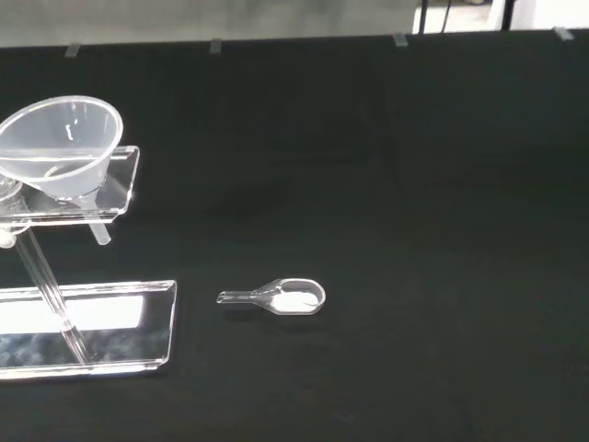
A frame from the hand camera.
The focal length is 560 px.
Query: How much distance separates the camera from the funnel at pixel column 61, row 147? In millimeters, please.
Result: It's roughly 422 millimeters from the lens.
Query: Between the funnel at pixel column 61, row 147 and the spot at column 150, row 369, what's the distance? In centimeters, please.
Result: About 21.1 centimeters apart.
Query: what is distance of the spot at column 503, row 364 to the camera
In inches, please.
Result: 20.3 inches.
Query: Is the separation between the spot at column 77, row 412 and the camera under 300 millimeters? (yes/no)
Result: no
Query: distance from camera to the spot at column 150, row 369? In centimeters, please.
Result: Approximately 50.7 centimeters.
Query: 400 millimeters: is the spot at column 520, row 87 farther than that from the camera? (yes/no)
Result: yes
